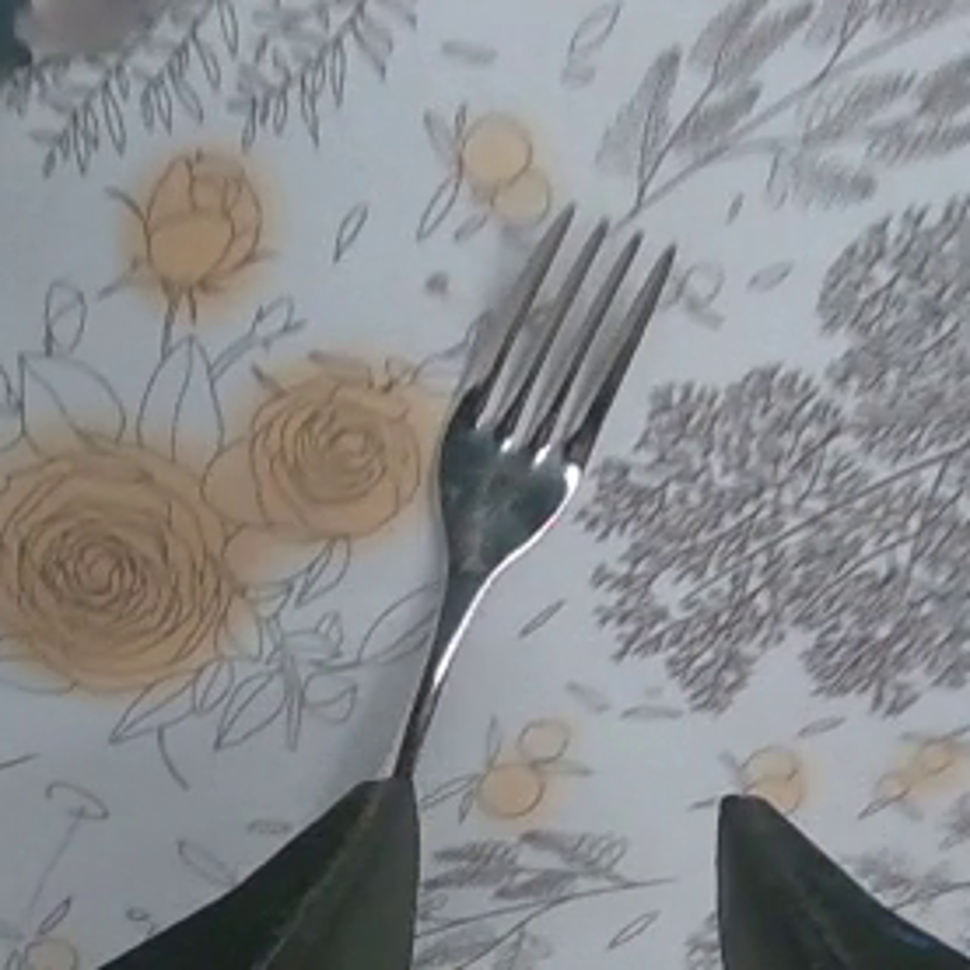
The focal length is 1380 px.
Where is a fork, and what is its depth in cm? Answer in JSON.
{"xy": [537, 397], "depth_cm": 21.6}
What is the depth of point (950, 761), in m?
0.253
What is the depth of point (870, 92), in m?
0.203
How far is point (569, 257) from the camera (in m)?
0.208
